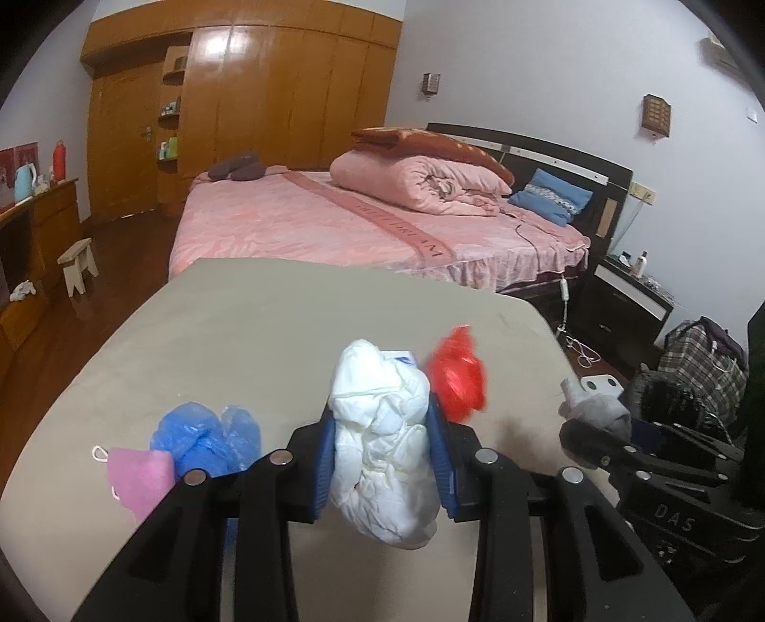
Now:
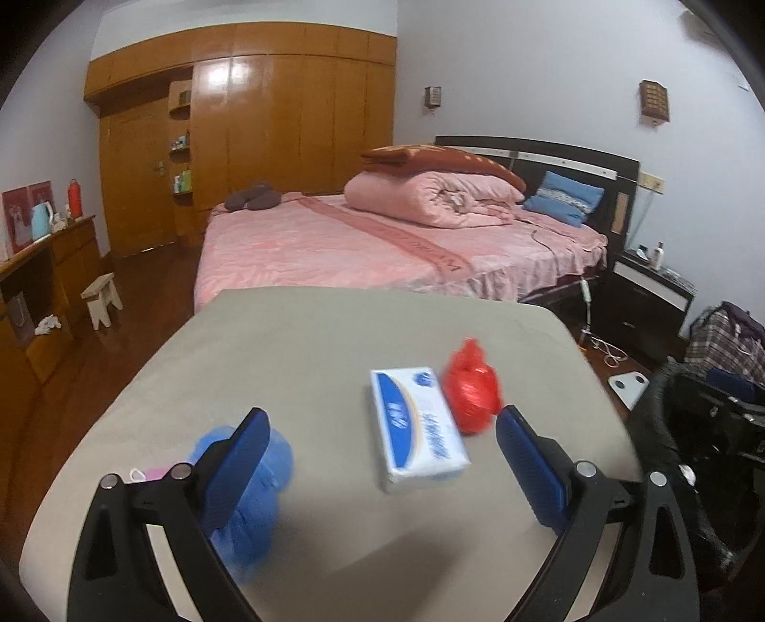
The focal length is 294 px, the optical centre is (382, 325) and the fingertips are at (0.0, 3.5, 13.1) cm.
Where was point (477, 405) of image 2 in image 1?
[459, 395]
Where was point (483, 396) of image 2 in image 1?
[466, 386]
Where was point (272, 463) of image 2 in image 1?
[240, 446]
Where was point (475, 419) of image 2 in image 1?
[458, 410]
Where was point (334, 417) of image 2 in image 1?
[306, 398]
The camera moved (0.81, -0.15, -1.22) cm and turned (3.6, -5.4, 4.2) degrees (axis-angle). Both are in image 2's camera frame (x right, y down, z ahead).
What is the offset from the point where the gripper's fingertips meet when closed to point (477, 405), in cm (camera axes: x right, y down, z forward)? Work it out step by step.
In image 1: (459, 395)
Lens distortion: too large to triangulate
Estimated depth ≈ 21.1 cm
Right of the camera ≈ 7.3 cm
Down from the camera ≈ 6.1 cm
From the fingertips = (right, down, depth) - fingertips = (7.3, 6.1, 21.1) - (0.0, 3.5, 13.1) = (7.3, 2.6, 8.0) cm
Between the fingers? no
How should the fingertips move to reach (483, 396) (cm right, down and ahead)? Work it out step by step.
In image 1: (466, 386)
Lens distortion: too large to triangulate
Estimated depth ≈ 21.3 cm
Right of the camera ≈ 7.8 cm
Down from the camera ≈ 5.5 cm
From the fingertips = (right, down, depth) - fingertips = (7.8, 5.5, 21.3) - (0.0, 3.5, 13.1) = (7.8, 2.0, 8.2) cm
Between the fingers? no
